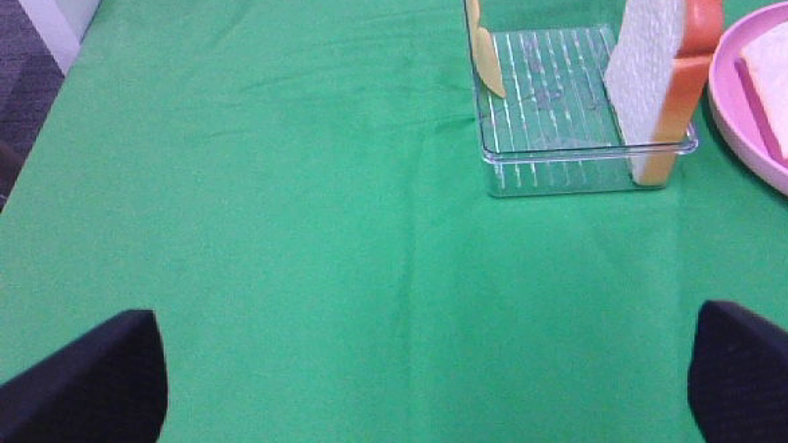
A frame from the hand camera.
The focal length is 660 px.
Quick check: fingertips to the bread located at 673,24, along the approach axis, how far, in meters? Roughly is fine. 0.27 meters
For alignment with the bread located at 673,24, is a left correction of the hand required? No
